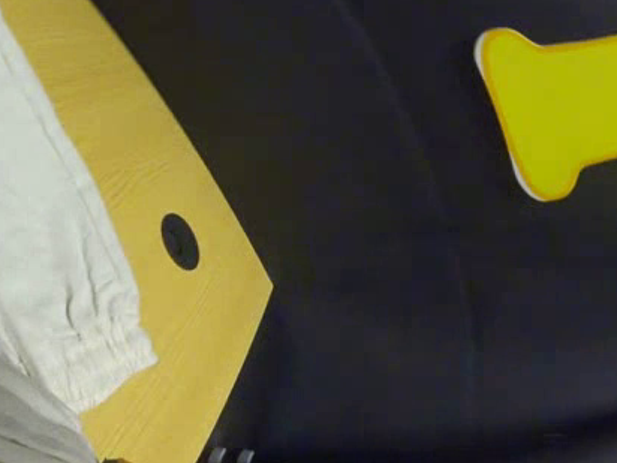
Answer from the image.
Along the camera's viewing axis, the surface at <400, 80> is 0.398 meters out.
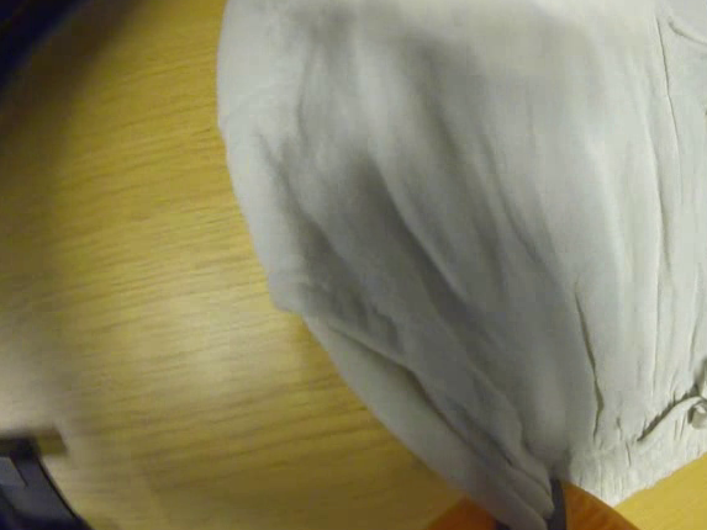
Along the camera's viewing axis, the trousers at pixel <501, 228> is 0.123 meters out.
